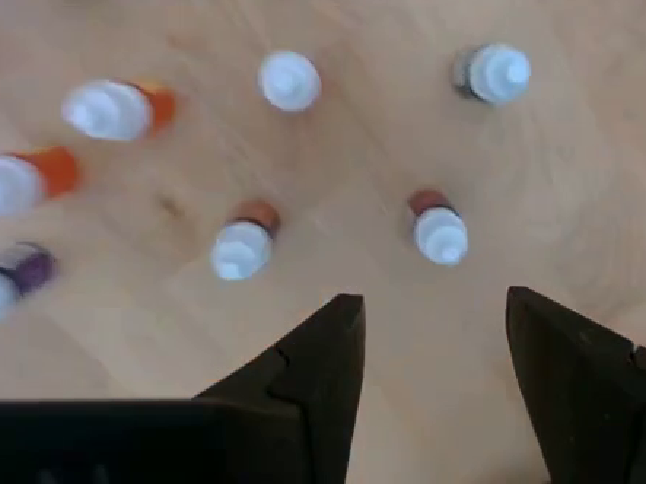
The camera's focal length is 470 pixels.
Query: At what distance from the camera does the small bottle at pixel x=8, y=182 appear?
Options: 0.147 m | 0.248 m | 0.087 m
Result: 0.147 m
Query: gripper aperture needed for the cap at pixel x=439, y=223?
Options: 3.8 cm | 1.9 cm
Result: 1.9 cm
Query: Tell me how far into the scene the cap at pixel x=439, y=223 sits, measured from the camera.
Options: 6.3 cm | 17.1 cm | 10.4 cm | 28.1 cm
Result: 17.1 cm
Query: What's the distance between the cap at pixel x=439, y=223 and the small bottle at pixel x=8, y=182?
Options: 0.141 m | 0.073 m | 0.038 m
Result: 0.141 m
